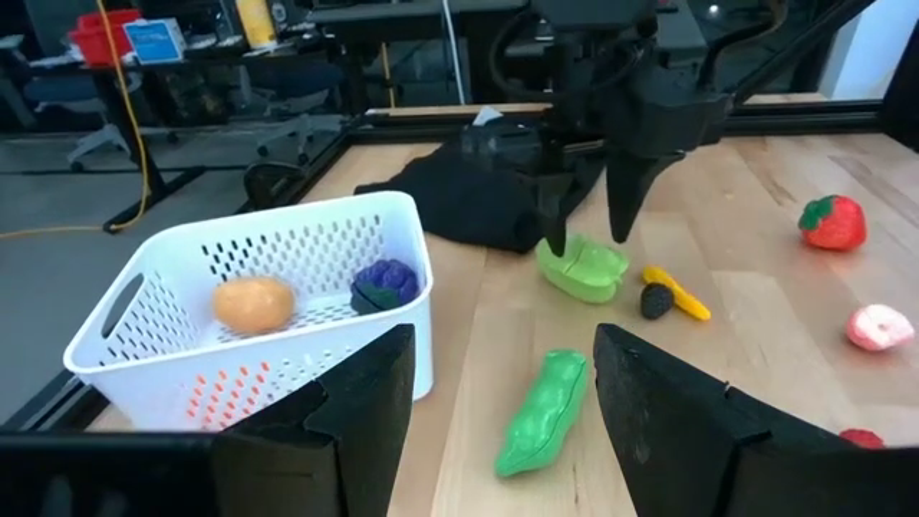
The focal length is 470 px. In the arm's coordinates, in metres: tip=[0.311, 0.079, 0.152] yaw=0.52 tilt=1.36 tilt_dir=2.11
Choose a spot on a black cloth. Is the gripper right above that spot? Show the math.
Black cloth: at (481, 194)
Where the gripper would land: below the image
Offset right in the image ≈ -0.003 m
Offset up in the image ≈ 0.374 m
Image right, in the arm's axes = (cos(yaw), sin(yaw)) = (cos(0.52), sin(0.52)) = (0.868, 0.497)
Image up, in the arm's axes = (-sin(yaw), cos(yaw)) = (-0.497, 0.868)
Move = offset right * image right + offset up * image up = -0.003 * (0.868, 0.497) + 0.374 * (-0.497, 0.868) = (-0.188, 0.323) m
Target = tip + move = (0.311, 0.079) + (-0.188, 0.323) = (0.123, 0.402) m
Distance to move = sqrt((-0.188)^2 + 0.323^2) = 0.374 m
Lined up (within 0.02 m)? 0.374 >= 0.02, so no
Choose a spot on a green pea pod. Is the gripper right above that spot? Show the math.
Green pea pod: at (546, 414)
Where the gripper would land: below the image
Offset right in the image ≈ 0.023 m
Offset up in the image ≈ 0.086 m
Image right, in the arm's axes = (cos(yaw), sin(yaw)) = (cos(0.52), sin(0.52)) = (0.868, 0.497)
Image up, in the arm's axes = (-sin(yaw), cos(yaw)) = (-0.497, 0.868)
Move = offset right * image right + offset up * image up = 0.023 * (0.868, 0.497) + 0.086 * (-0.497, 0.868) = (-0.023, 0.086) m
Target = tip + move = (0.311, 0.079) + (-0.023, 0.086) = (0.288, 0.165) m
Distance to move = sqrt((-0.023)^2 + 0.086^2) = 0.089 m
Lined up (within 0.02 m)? 0.089 >= 0.02, so no
